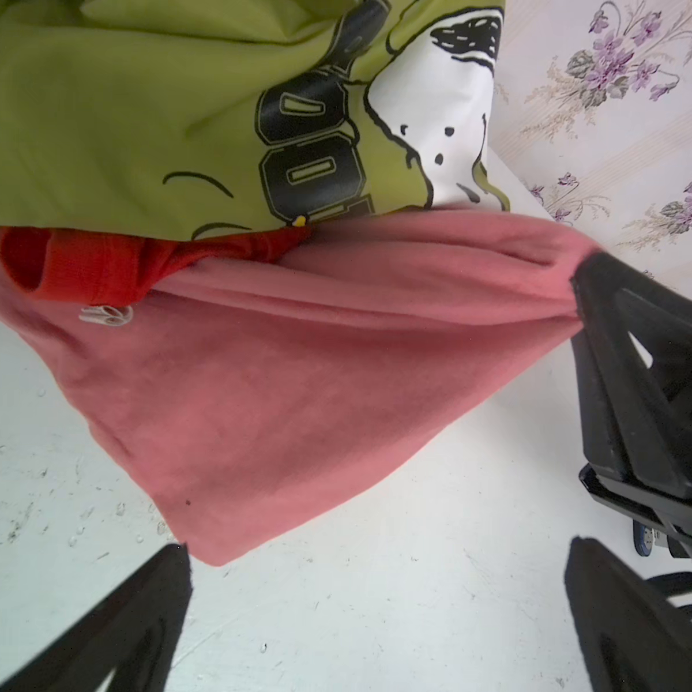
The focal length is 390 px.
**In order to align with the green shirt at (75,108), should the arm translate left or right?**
Left, I think.

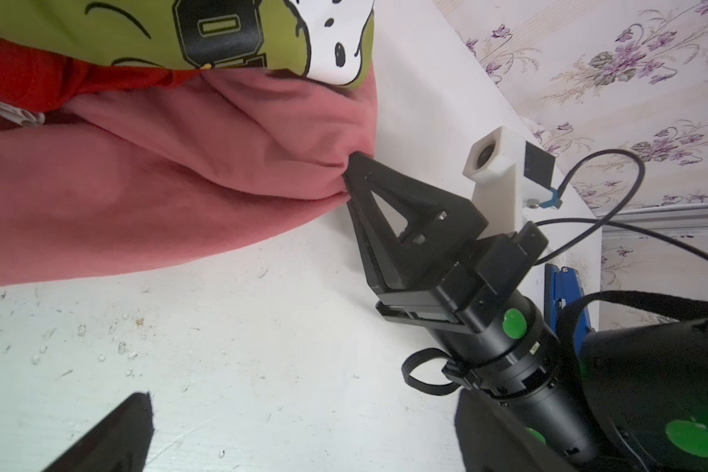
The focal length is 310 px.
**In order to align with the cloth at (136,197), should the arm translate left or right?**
Left, I think.

